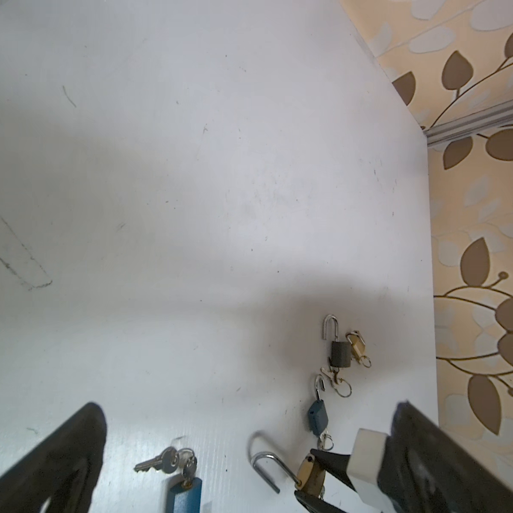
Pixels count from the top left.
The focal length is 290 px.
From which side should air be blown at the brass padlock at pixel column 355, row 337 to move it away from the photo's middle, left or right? Left.
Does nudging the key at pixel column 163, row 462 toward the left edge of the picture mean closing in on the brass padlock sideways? No.
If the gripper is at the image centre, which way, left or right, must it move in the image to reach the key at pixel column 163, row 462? Left.
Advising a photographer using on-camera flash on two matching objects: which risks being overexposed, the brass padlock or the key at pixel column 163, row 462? The key.
